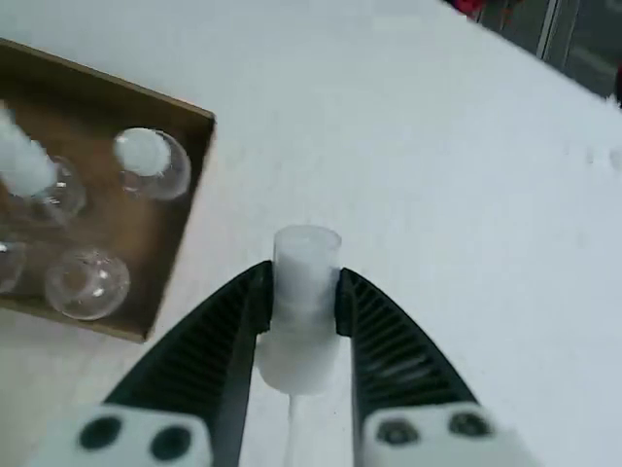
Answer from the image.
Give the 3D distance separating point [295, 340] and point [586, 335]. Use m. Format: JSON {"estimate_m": 0.405}
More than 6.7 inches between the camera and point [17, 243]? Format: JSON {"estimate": true}
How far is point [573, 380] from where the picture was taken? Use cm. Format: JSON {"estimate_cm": 41.6}
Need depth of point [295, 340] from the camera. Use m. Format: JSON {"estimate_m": 0.145}
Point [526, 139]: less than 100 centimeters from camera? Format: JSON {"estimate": true}
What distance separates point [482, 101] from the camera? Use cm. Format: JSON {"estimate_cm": 46.5}
